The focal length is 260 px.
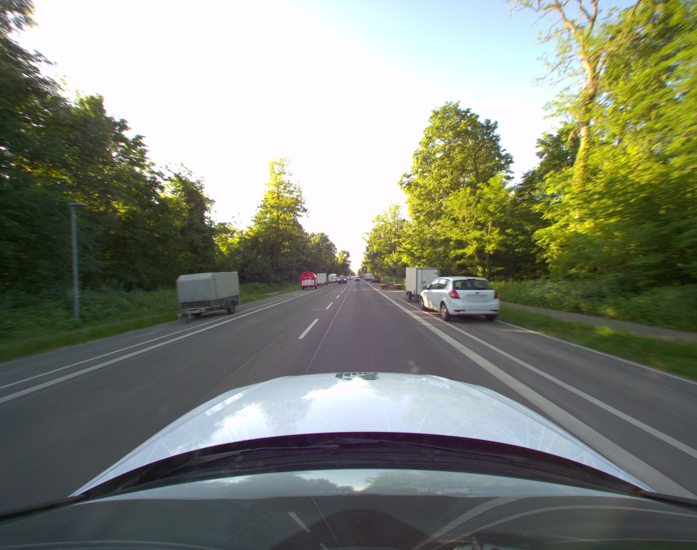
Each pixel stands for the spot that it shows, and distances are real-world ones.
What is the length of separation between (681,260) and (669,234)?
103 cm

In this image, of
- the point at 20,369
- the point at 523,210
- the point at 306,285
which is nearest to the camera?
the point at 20,369

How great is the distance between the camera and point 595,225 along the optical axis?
37.6 feet

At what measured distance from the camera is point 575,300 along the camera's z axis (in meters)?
10.4

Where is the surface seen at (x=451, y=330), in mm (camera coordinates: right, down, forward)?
(2714, 1560, 7240)

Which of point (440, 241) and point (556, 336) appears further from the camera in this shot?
point (440, 241)

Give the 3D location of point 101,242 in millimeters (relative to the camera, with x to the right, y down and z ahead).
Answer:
(-17182, -2051, 17766)

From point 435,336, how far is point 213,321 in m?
8.53

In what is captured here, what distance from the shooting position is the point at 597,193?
32.3 feet

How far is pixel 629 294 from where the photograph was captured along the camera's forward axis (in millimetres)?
8976

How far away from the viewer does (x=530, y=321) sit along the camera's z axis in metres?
8.31

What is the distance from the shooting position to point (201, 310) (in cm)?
1103

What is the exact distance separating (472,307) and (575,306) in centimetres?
644

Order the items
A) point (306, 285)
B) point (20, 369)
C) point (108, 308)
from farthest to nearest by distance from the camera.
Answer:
point (306, 285) → point (108, 308) → point (20, 369)

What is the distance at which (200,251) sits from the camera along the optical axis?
2413 centimetres

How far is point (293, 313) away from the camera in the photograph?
37.0 ft

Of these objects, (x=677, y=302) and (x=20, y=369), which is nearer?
(x=20, y=369)

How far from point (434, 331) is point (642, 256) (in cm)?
890

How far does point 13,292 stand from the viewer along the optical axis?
11.3 metres

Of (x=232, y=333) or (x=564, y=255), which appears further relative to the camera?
(x=564, y=255)

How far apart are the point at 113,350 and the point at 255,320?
4.05m

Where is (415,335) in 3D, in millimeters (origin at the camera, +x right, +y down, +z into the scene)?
(1575, 1542, 6580)

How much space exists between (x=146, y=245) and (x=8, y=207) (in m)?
12.3
